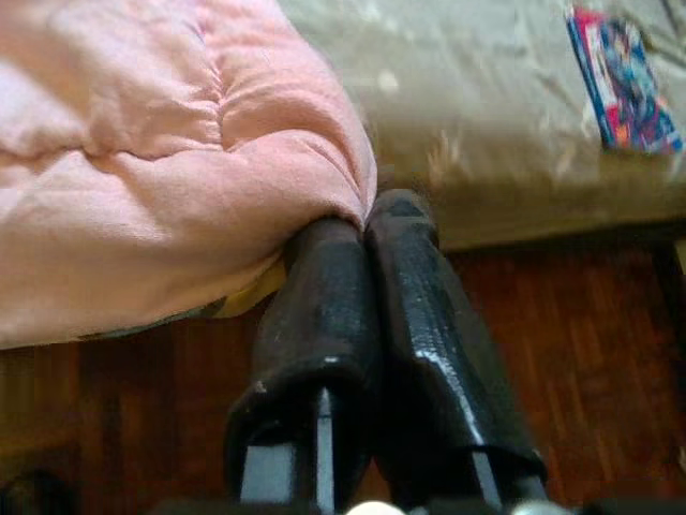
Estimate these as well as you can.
1. Quick one: depth of pixel (x=452, y=116)? I need it in cm. A rough figure will do. Number only.
46
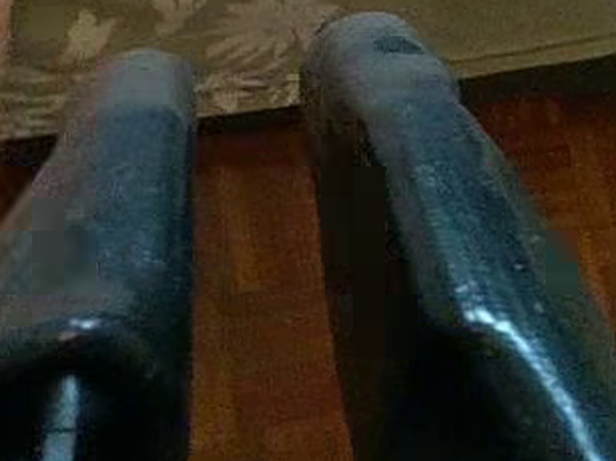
2. Quick one: depth of pixel (x=602, y=249)? I need it in cm. A rough figure will do. Number only.
114
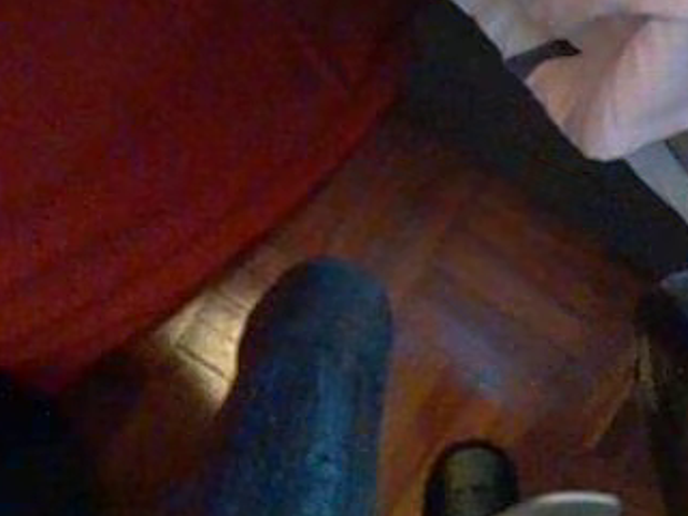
3. Quick one: depth of the wood floor at pixel (x=489, y=284)? I need it in cm. A rough figure will do. Number only.
63
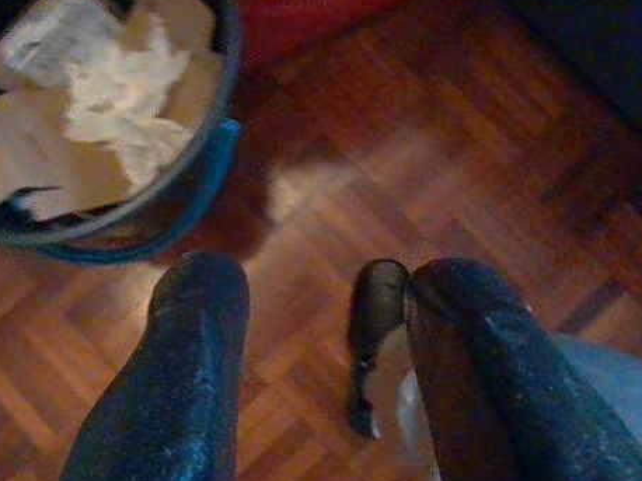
4. Quick one: depth of the parquet floor at pixel (x=508, y=139)? I need it in cm. A rough figure will do. Number only.
67
